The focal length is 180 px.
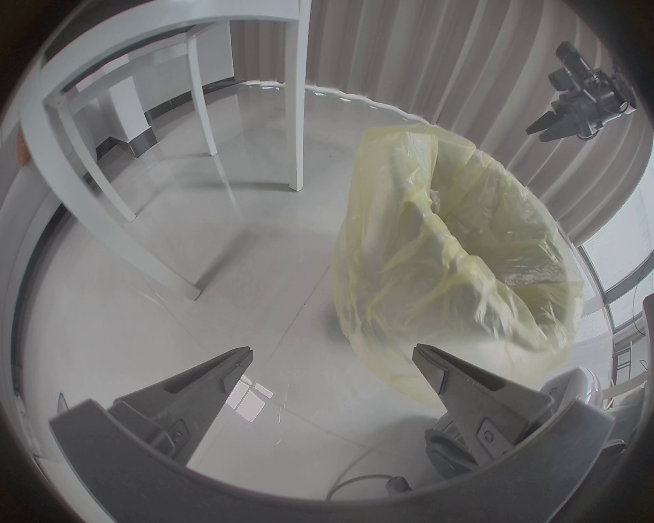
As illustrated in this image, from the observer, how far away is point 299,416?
204 millimetres

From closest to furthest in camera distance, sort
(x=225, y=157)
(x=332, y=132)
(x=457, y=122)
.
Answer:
(x=225, y=157), (x=332, y=132), (x=457, y=122)

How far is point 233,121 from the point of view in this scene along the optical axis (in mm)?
565

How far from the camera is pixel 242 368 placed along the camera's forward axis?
3.26 inches

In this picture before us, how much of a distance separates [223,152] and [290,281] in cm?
47.3

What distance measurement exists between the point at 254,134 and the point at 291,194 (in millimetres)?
358

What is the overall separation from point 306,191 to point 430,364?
40.2cm

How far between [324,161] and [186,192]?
377 mm

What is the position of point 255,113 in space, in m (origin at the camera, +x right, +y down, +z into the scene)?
(-0.320, -0.666, 0.619)

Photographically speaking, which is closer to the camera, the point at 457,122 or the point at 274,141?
the point at 274,141

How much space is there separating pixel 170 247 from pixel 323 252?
0.316 meters

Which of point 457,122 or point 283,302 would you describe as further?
point 457,122

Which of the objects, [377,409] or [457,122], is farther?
[457,122]

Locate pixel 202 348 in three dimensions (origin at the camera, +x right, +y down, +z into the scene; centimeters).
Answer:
(-19.5, 13.6, 22.6)

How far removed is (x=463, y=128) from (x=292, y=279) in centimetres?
133.5

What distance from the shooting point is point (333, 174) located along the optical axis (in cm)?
44.0

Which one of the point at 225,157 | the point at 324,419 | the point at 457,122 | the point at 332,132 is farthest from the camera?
the point at 457,122

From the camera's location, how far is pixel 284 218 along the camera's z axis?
352 mm

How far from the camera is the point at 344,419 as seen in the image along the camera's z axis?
0.209m

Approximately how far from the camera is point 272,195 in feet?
1.240

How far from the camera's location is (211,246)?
0.996ft

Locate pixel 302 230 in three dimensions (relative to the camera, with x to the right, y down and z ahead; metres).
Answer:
(-0.048, -0.061, 0.344)

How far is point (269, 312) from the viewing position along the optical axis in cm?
26.8
